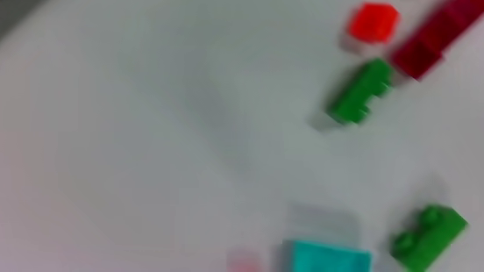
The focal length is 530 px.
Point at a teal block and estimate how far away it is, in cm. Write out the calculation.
Pixel: (327, 256)
Edge pixels: (290, 256), (371, 256)
Apparent size = 371 - 290 = 81 px
Actual size ≈ 3.5 cm
Depth = focal length · actual size / apparent size = 530 · 3.5 / 81 = 22.9 cm
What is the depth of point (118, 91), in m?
0.244
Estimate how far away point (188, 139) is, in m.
0.242
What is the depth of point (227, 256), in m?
0.234
